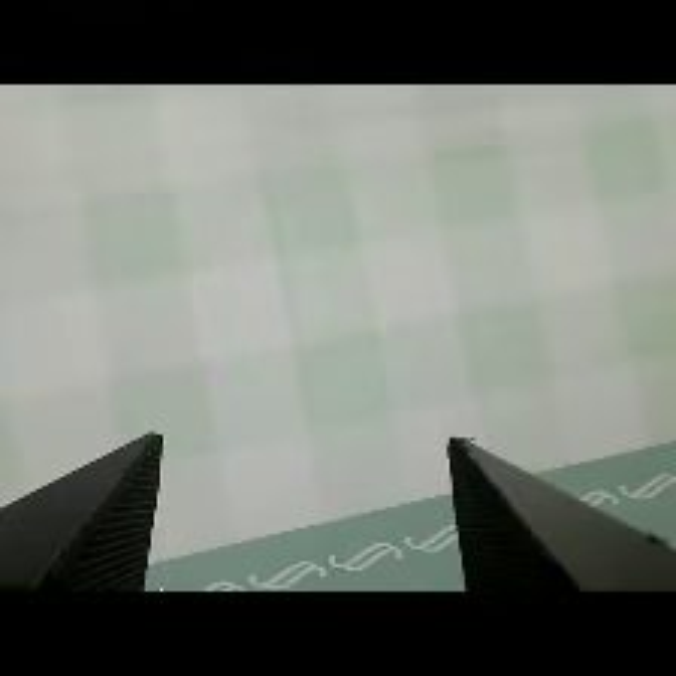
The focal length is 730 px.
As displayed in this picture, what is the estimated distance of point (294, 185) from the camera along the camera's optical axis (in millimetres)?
325

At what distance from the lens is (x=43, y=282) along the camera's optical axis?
0.30 meters

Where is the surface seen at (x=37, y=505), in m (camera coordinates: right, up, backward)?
(-0.035, -0.020, -0.092)

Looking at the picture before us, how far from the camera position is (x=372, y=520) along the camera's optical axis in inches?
12.54

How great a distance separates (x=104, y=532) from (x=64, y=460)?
8.69 inches

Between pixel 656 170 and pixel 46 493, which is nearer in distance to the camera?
pixel 46 493

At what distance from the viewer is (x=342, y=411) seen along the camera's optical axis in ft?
1.05

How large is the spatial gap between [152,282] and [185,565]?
4.77 inches

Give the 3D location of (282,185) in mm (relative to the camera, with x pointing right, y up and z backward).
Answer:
(-15, 74, -325)

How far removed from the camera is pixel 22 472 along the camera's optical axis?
297mm

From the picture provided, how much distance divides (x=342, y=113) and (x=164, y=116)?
0.08m

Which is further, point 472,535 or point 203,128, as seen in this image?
point 203,128

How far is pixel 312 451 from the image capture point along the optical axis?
1.039ft

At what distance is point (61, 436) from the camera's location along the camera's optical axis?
300 mm

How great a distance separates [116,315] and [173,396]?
4.2 cm

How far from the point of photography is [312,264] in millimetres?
324

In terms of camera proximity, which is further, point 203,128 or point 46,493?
point 203,128

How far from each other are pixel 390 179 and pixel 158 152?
10.5 cm

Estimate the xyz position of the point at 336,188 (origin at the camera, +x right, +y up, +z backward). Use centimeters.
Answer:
(1.0, 7.3, -32.9)

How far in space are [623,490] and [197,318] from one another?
21.2cm

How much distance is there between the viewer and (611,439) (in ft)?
1.12
